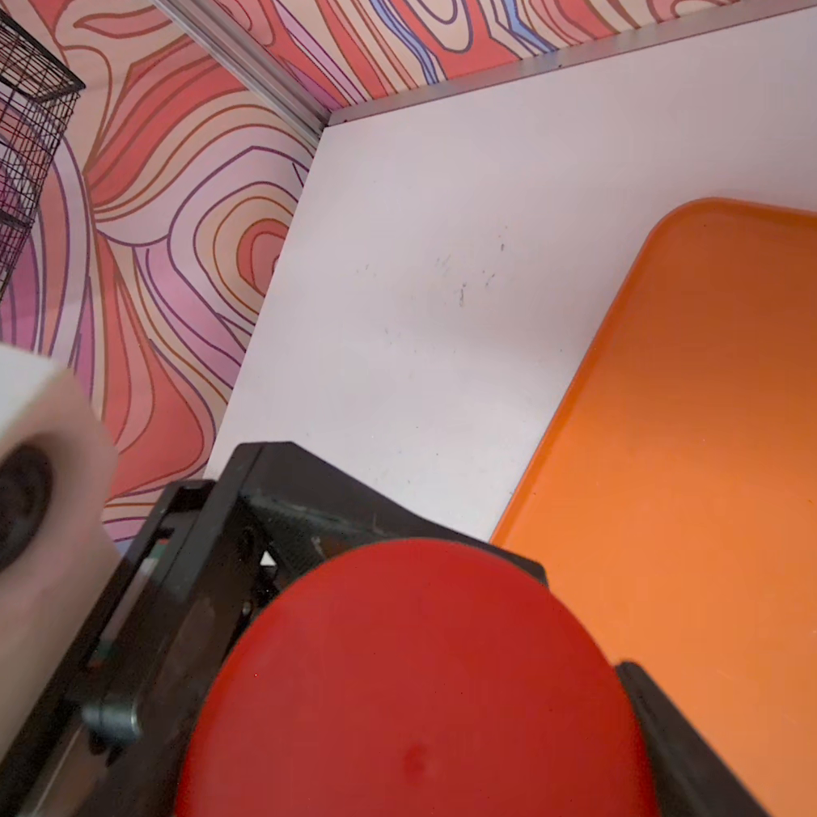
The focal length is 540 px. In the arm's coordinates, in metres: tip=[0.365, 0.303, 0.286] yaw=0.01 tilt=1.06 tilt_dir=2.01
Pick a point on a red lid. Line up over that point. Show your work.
Red lid: pixel (343, 777)
Going straight down, the gripper lands at: (425, 697)
Offset right in the picture ≈ 0.011 m, after correcting for the viewing angle (in raw pixels, the point is left of the landing spot)
Offset up in the picture ≈ -0.007 m
Picture right, in the arm's axes = (cos(yaw), sin(yaw)) = (cos(0.01), sin(0.01)) = (1.000, 0.010)
Picture up, in the arm's axes = (-sin(yaw), cos(yaw)) = (-0.010, 1.000)
Move = offset right × picture right + offset up × picture up = 0.011 × (1.000, 0.010) + (-0.007) × (-0.010, 1.000) = (0.011, -0.007) m
Target = tip + move = (0.365, 0.303) + (0.011, -0.007) = (0.376, 0.296) m
Distance to move = √(0.011² + (-0.007)²) = 0.013 m
Lined up to begin with (within 0.02 m)? 0.013 < 0.02, so yes
